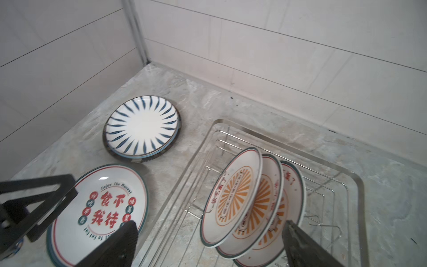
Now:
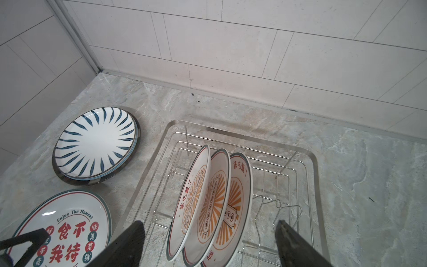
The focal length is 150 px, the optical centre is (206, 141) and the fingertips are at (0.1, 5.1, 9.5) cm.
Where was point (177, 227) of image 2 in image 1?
[210, 219]
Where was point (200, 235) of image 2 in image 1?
[235, 231]
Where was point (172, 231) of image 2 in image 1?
[204, 222]
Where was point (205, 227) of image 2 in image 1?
[242, 225]
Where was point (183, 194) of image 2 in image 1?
[215, 190]
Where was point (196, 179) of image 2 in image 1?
[233, 178]
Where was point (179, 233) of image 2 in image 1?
[213, 225]
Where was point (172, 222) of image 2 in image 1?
[203, 213]
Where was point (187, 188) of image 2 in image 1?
[220, 185]
